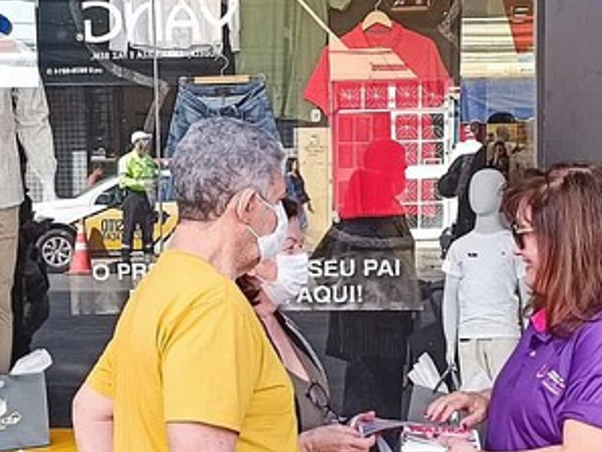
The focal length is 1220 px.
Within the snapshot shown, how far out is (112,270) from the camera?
4.80 metres

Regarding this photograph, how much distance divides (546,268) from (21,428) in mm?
2735

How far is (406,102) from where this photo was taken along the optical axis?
465cm

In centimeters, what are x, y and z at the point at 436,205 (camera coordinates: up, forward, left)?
(7, 450, -50)

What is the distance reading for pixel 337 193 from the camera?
4.68 meters

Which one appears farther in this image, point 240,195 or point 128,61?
point 128,61

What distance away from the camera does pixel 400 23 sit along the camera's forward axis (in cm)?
471

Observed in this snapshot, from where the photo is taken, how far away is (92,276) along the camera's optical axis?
483cm

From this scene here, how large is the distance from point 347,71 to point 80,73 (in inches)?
42.4

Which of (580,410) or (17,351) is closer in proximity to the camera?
(580,410)

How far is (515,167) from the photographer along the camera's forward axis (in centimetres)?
414

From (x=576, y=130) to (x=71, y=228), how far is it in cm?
222

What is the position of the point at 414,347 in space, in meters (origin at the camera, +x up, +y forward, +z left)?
(-0.45, 4.46, -0.42)

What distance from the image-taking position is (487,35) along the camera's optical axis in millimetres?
4433

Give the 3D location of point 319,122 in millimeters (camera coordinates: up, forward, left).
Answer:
(401, 4767, -72)

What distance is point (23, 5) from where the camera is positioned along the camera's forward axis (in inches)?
196

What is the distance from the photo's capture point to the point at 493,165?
4.33m

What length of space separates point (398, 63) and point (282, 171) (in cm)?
270

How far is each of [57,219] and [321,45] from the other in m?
1.26

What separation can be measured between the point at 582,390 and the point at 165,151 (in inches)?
121

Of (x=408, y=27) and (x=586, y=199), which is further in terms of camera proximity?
(x=408, y=27)
